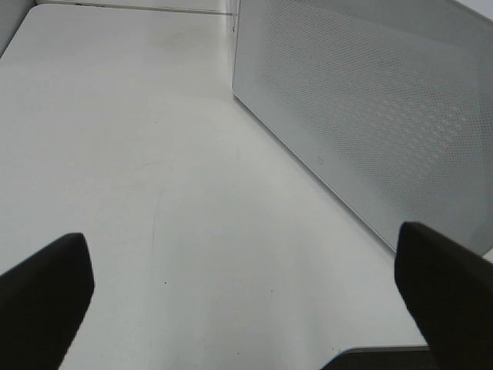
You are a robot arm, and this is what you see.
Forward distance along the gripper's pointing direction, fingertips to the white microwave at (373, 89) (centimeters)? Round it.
23
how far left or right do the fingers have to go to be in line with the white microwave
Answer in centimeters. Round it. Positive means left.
-12
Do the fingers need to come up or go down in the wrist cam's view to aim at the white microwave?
up
